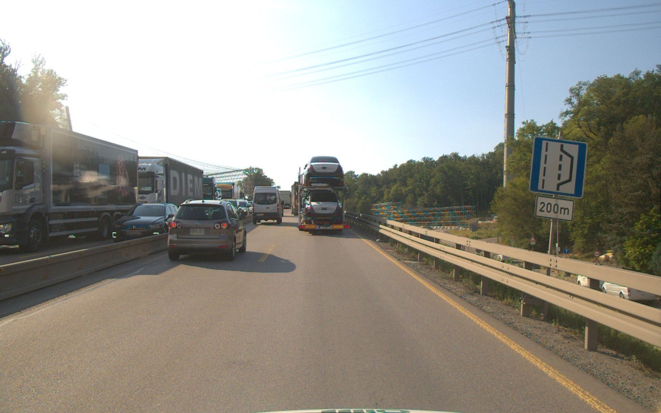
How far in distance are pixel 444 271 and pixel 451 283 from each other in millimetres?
2327

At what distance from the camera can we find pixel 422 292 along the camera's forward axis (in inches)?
393

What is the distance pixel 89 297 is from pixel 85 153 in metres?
12.7

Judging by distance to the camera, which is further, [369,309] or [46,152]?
[46,152]

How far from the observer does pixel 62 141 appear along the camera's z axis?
18295 millimetres

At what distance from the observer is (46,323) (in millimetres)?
7127

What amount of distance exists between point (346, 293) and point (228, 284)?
242 cm

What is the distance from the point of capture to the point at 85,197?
20258mm

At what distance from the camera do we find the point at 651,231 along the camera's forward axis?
39997mm

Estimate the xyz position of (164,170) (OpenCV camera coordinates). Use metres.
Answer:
(-9.97, -1.80, 32.36)

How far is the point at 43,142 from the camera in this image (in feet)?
57.9

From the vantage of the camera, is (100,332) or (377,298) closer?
(100,332)

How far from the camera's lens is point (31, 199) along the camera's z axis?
16667 millimetres

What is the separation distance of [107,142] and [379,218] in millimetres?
12287

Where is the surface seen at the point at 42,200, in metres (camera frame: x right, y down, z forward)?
(-9.25, -0.09, 17.51)

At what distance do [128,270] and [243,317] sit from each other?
617cm

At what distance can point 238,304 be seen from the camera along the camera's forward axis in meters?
8.53

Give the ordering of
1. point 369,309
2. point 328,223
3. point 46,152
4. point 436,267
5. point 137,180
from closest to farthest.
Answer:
point 369,309, point 436,267, point 46,152, point 137,180, point 328,223

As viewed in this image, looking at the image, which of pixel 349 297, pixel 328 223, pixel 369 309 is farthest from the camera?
pixel 328 223

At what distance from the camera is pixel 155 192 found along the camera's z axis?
30.5m

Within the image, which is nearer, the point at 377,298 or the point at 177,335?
the point at 177,335

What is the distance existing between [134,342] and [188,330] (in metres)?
0.76

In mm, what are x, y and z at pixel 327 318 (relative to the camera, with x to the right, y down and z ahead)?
(-107, 1496, 7566)
